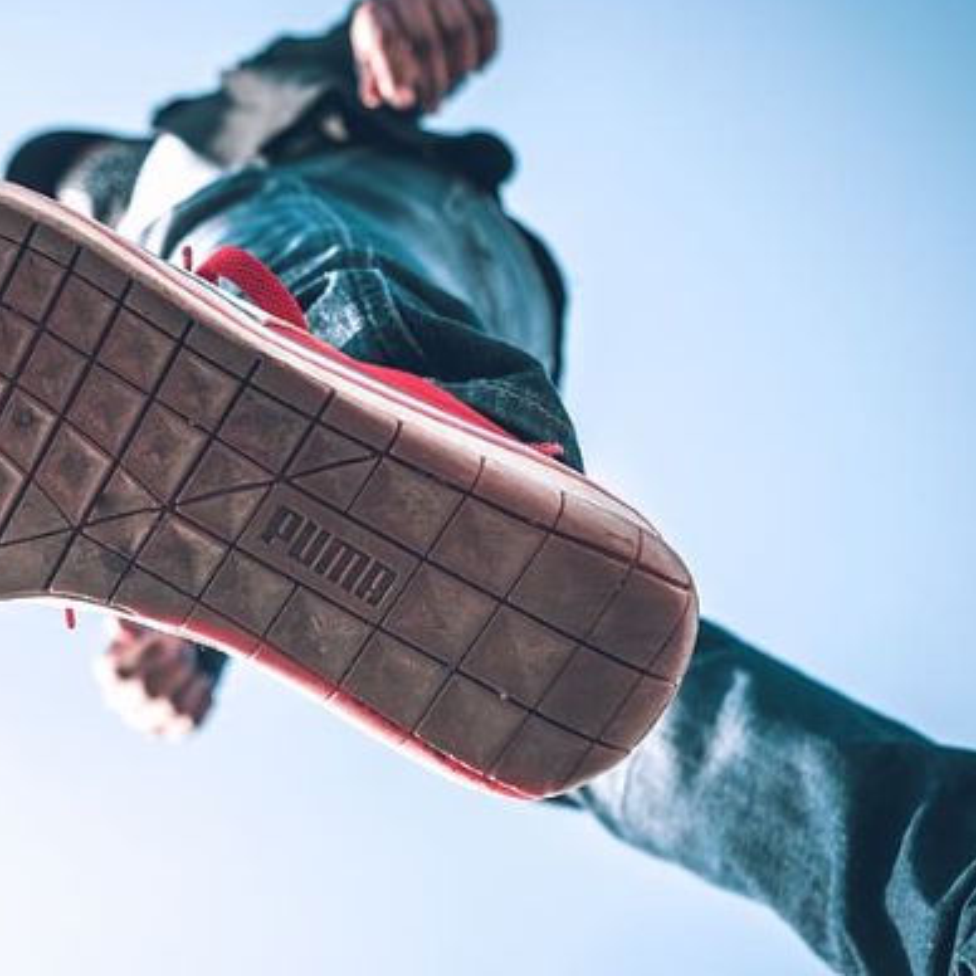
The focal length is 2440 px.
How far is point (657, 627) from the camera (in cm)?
56.2
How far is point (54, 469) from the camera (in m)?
0.588
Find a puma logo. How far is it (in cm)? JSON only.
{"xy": [328, 557], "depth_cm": 57.8}
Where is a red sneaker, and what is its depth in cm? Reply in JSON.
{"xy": [81, 451], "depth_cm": 58.5}
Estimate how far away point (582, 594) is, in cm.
56.0
